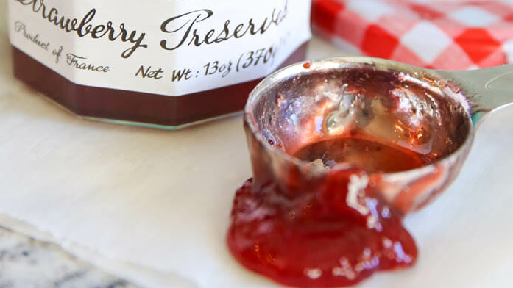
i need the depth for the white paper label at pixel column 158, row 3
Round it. roughly 37cm
